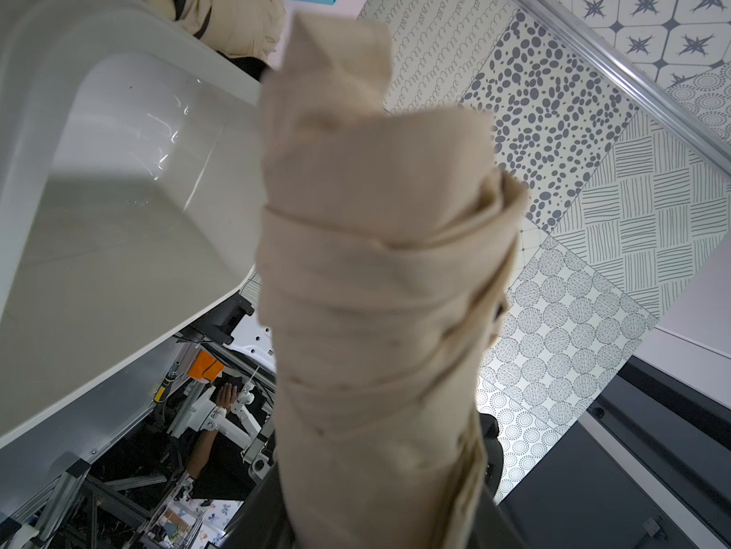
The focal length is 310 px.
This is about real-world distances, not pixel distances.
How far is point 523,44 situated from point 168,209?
0.767m

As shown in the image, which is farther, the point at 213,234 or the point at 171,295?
the point at 213,234

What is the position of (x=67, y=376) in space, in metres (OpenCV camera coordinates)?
(-0.183, 0.058, 0.193)

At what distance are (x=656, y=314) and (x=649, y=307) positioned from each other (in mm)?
23

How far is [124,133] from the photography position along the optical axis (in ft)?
0.973

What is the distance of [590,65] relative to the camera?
0.659m

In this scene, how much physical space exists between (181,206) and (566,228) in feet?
2.533

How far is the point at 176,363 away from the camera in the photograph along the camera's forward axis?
818mm

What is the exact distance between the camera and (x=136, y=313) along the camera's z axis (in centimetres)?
25.5

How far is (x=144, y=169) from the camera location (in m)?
0.342

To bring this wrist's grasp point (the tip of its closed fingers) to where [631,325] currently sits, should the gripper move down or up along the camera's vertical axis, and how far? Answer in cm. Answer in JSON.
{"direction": "down", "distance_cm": 6.5}

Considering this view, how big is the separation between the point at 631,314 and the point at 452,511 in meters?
0.909

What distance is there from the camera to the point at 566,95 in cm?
67.2

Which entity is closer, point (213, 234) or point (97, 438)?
point (213, 234)

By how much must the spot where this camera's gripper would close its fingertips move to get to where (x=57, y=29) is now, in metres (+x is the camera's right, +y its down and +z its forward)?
(-0.087, -0.112, -0.011)

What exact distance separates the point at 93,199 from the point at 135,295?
0.395 ft

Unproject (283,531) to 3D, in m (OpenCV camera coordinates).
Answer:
(-0.017, 0.051, 0.067)

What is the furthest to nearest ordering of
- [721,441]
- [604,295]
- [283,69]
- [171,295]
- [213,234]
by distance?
1. [721,441]
2. [604,295]
3. [213,234]
4. [171,295]
5. [283,69]

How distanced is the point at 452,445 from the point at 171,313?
11.33 inches

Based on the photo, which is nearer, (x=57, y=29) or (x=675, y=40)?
(x=57, y=29)

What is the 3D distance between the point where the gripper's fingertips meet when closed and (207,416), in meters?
1.446

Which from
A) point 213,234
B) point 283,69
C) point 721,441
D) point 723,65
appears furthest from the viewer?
point 721,441

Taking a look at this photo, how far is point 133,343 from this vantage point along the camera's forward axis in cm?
23.6

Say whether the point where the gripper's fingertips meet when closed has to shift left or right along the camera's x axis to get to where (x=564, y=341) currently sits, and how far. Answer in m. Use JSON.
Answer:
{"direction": "right", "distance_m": 0.488}

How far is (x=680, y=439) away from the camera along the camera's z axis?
6.017 feet

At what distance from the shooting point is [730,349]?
144.1 cm

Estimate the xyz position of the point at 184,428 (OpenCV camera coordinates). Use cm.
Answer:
(-69.5, 55.3, 120.8)
